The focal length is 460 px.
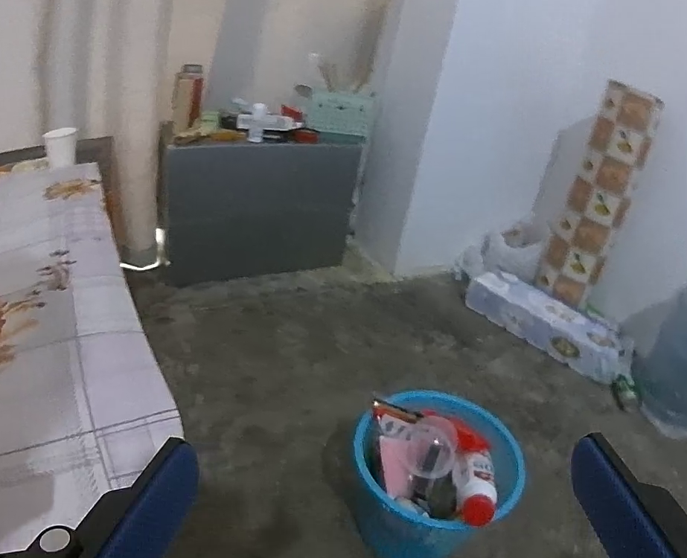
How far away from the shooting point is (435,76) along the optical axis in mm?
1162

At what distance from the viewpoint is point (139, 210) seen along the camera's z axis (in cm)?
119.2

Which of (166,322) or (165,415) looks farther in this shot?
(166,322)

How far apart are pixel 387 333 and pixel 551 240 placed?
0.61 metres

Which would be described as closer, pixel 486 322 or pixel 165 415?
pixel 165 415

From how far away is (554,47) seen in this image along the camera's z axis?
122.7cm

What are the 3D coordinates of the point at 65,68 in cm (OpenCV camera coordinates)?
(-70.9, -53.4, 89.5)

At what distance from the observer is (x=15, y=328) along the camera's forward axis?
320mm

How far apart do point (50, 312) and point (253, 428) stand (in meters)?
0.58

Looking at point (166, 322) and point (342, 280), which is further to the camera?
point (342, 280)

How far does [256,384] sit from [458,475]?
20.76 inches

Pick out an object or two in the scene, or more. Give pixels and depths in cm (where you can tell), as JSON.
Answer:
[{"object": "red cap", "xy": [478, 511], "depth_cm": 49.5}, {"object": "blue mesh trash basket", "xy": [375, 519]}, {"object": "tiled column", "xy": [598, 192], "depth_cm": 113.1}, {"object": "clear plastic cup", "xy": [435, 441]}, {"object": "long wrapped pack", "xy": [546, 326], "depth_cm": 118.7}]

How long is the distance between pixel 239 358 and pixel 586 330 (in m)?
0.95

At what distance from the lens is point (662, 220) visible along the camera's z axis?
43.83 inches

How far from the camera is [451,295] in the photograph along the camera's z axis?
140.4 cm

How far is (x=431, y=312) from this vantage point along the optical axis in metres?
1.30

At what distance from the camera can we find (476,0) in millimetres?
1057

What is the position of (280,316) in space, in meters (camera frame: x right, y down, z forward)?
(-0.168, 0.098, 1.197)
